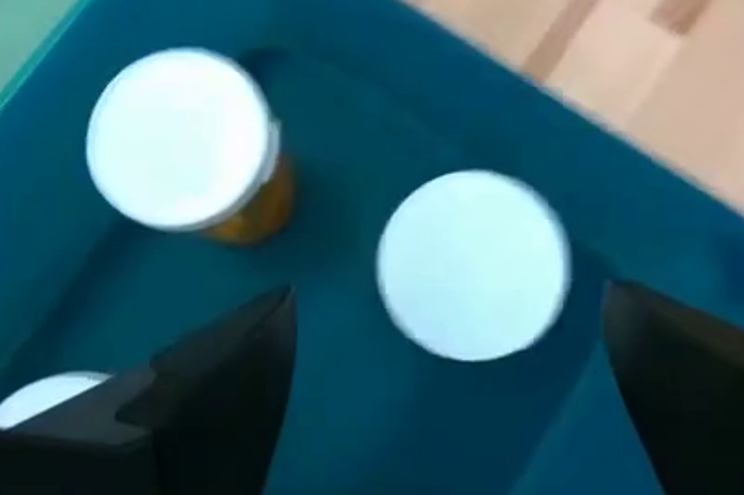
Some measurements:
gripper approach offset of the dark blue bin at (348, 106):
12.6 centimeters
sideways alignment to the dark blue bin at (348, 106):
left 2.7 centimeters
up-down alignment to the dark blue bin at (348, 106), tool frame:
up 1.3 centimeters
